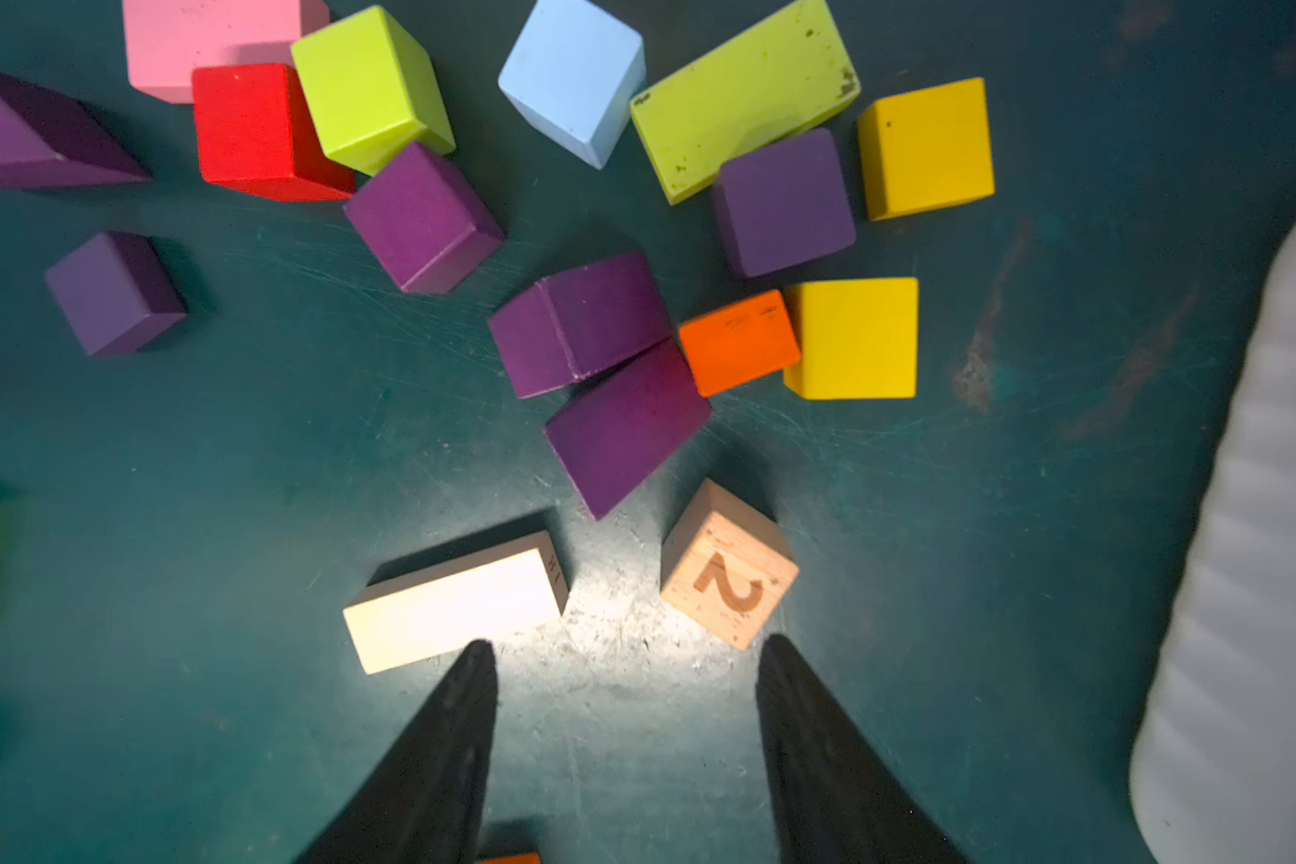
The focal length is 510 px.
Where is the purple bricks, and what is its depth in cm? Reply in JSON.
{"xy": [623, 426], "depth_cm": 15.1}
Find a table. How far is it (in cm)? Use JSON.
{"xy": [202, 585], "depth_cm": 19.9}
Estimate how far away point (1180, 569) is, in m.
0.164
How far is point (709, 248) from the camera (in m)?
0.168
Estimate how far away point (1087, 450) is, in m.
0.163
